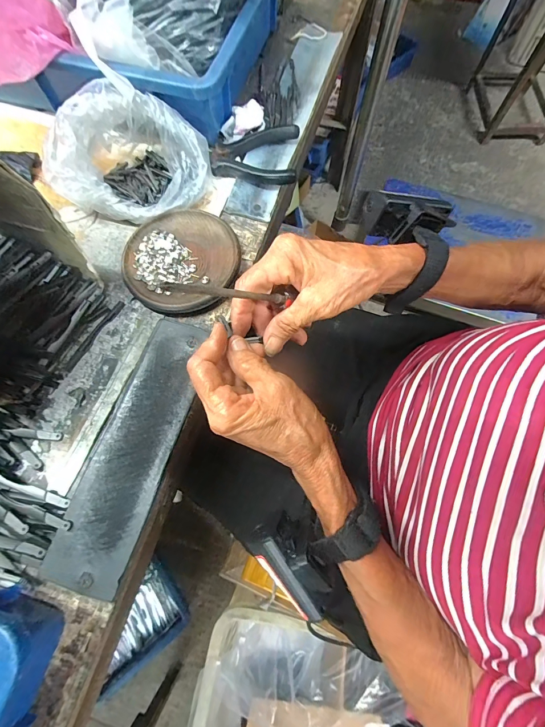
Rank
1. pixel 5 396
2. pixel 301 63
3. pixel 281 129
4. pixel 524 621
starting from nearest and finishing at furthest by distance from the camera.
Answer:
1. pixel 524 621
2. pixel 5 396
3. pixel 281 129
4. pixel 301 63

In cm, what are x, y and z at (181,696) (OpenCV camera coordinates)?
(-18.9, 69.2, 69.4)

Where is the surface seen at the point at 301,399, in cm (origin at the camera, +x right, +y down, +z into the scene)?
(1.9, 2.4, 21.6)

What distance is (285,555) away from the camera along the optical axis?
22.6 centimetres

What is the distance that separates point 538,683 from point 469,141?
1.609 meters

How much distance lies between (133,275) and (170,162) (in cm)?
14.1

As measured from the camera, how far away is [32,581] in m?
0.244

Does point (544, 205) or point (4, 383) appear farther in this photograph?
point (544, 205)

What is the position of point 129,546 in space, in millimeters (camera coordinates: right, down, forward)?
(-103, 132, 241)

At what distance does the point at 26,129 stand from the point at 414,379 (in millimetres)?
537

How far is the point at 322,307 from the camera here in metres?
0.228

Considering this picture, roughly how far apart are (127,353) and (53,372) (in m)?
0.067

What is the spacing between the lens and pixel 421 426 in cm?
29.2

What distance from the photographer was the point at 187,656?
723mm

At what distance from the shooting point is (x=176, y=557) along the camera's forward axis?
0.779 m

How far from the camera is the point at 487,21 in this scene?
55.56 inches

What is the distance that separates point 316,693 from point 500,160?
166.6 centimetres

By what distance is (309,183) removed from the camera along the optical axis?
117.8 cm

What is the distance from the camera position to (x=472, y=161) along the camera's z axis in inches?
48.64

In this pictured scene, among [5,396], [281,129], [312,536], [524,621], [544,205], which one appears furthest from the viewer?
[544,205]

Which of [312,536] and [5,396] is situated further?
[5,396]

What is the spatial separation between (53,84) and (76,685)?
1.845 ft

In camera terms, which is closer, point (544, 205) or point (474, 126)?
point (544, 205)
